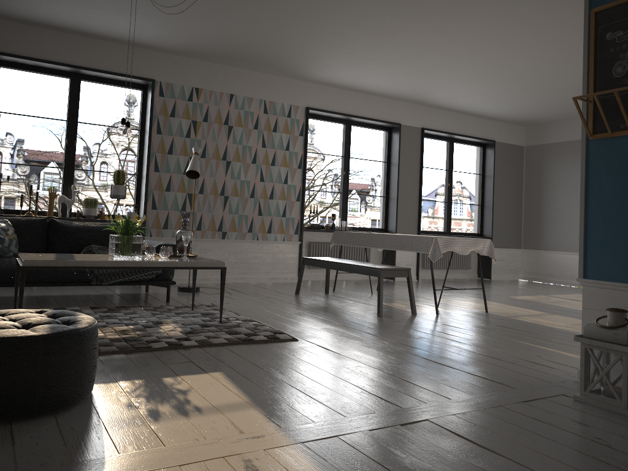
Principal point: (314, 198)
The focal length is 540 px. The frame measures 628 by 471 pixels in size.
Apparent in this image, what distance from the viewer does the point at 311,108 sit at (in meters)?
8.21

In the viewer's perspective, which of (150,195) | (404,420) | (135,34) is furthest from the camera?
(150,195)

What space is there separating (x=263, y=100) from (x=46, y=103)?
31373 mm

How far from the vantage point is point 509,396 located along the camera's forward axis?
2773 mm

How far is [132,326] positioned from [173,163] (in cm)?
346

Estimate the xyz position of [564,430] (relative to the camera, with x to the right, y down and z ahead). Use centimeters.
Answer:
(107, 99, 233)

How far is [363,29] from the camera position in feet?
19.4

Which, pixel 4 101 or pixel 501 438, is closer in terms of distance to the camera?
pixel 501 438

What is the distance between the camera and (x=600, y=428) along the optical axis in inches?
93.3

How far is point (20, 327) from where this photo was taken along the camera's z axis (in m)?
2.31

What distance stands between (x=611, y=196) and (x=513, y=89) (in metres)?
5.38

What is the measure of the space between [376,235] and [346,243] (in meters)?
0.62

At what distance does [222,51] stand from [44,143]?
3160cm

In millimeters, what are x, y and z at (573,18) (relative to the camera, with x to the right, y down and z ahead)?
(2559, -1777, 5346)

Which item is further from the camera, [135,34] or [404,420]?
[135,34]

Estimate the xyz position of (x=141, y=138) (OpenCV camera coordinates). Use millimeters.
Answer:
(-2260, -790, 7129)

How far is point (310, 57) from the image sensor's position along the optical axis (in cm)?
700

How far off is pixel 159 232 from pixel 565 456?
580 cm

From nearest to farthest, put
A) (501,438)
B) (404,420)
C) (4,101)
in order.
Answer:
(501,438) < (404,420) < (4,101)

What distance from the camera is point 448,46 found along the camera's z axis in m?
6.32

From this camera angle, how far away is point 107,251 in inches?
209

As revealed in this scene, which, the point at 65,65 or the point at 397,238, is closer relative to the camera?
the point at 397,238

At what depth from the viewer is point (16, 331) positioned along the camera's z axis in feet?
7.18
